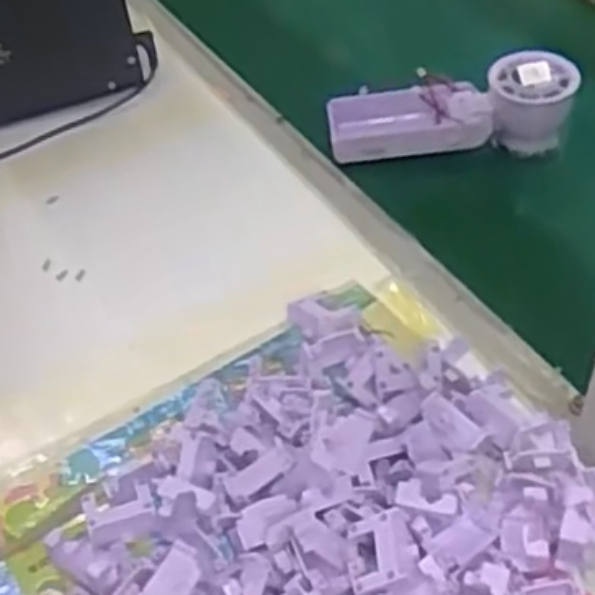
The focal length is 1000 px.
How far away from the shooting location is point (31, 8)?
2.263 ft

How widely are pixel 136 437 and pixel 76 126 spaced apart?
0.303 meters

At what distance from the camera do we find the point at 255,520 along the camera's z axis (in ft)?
1.545

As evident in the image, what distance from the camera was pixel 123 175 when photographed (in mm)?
698

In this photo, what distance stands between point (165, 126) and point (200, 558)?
377mm

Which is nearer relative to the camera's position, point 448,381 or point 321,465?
point 321,465

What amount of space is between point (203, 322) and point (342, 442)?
13.2cm

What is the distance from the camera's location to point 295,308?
56.7 centimetres

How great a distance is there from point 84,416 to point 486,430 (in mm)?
216

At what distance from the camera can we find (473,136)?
703mm

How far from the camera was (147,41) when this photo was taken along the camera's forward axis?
2.480 feet

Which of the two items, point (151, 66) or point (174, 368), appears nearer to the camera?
point (174, 368)

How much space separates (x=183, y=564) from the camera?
18.26 inches

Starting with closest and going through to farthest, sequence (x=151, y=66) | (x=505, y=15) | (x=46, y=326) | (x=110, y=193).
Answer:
1. (x=46, y=326)
2. (x=110, y=193)
3. (x=151, y=66)
4. (x=505, y=15)

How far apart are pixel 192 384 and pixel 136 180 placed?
0.649 ft

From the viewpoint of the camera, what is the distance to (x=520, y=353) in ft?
1.954

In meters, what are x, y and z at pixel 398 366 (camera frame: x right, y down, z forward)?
(0.053, 0.037, 0.534)

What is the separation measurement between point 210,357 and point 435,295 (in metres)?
0.146

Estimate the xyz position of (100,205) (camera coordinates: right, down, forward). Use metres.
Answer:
(-0.134, -0.063, 0.672)

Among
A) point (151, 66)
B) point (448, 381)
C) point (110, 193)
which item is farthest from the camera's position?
point (151, 66)

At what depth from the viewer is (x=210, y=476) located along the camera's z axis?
50.6 cm

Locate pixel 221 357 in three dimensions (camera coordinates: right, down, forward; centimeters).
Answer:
(-4.3, 3.4, 56.8)
